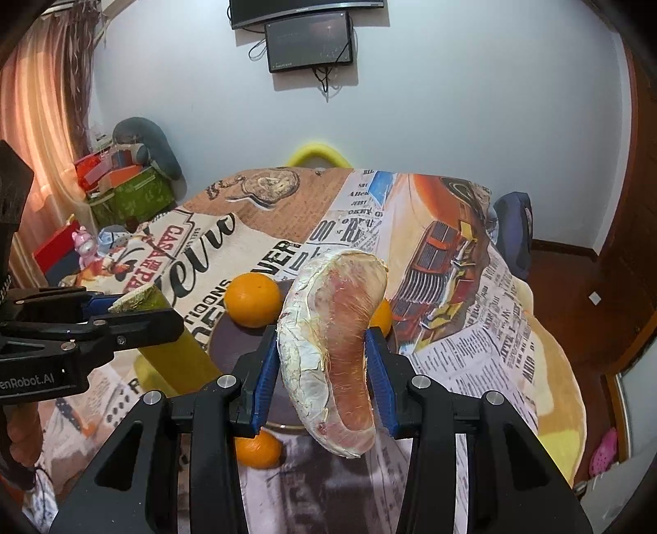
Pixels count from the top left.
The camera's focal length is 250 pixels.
delta depth point (418, 84) vs the peeled pomelo segment at (335, 353)? (Unit: mm)
768
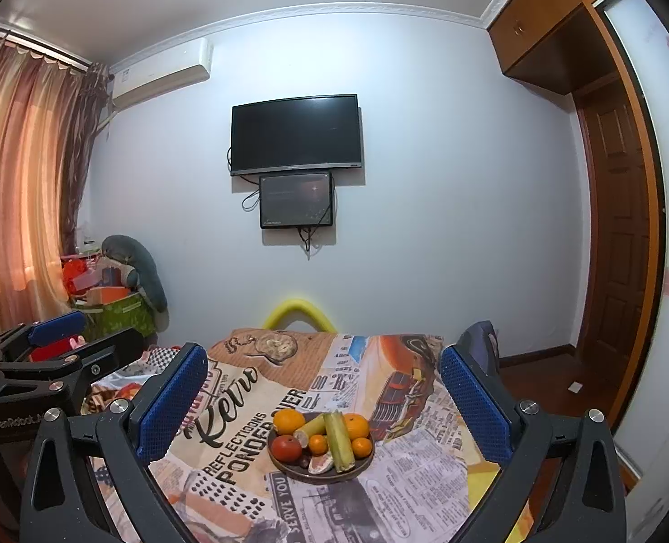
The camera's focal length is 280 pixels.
delta depth point (460, 156) vs the red tomato-like fruit at (287, 447)? (Unit: mm)
1055
